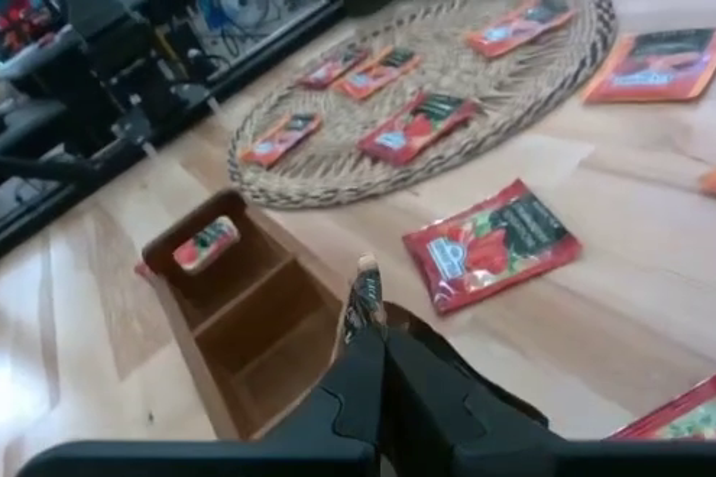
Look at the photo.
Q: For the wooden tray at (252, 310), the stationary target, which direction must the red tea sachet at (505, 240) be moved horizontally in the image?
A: left
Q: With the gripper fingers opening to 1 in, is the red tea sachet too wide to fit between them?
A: yes
